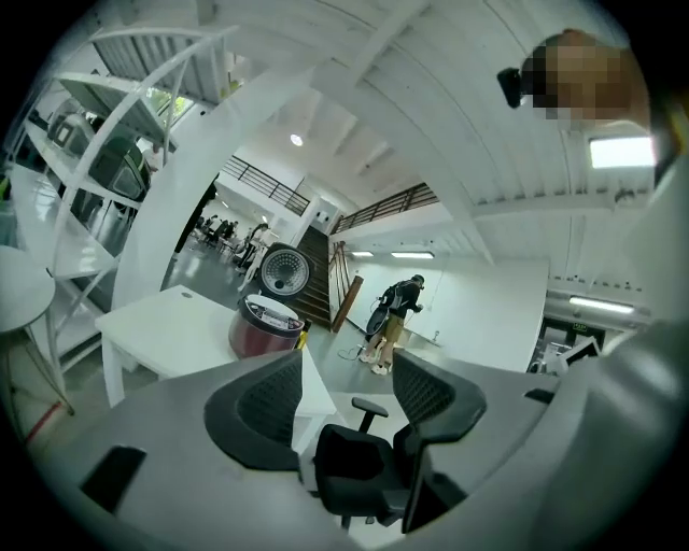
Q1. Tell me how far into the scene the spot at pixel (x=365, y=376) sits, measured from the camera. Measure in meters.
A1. 1.982

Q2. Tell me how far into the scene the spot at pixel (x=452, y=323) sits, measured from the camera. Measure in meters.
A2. 2.570

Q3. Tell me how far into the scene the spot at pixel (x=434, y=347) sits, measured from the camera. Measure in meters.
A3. 2.510

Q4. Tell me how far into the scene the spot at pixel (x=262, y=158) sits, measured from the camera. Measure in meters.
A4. 5.063

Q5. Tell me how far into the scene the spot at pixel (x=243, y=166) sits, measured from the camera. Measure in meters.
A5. 4.904

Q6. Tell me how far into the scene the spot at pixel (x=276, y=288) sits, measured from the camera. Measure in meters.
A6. 0.777

